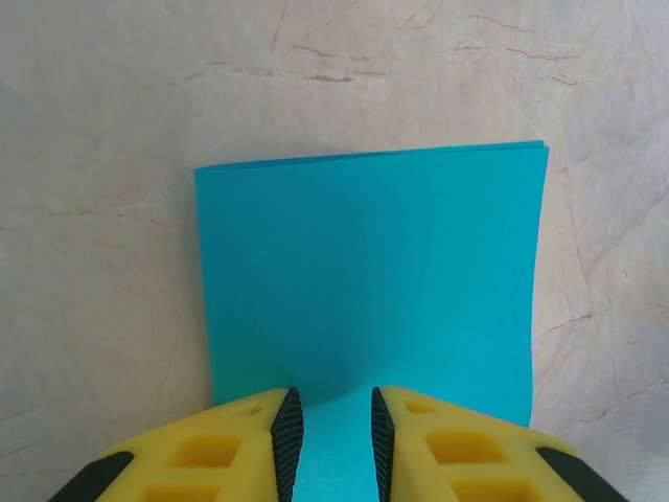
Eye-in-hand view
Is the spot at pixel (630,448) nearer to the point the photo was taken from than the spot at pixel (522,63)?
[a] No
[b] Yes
a

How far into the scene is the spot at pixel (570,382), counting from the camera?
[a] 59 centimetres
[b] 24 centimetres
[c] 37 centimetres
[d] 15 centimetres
d

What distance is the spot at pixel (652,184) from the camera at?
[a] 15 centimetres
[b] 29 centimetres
a

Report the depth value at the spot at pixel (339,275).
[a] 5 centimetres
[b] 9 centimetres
b

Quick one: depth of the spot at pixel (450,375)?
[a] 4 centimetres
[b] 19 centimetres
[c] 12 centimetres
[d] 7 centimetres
c

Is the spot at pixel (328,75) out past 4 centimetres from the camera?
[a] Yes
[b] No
a

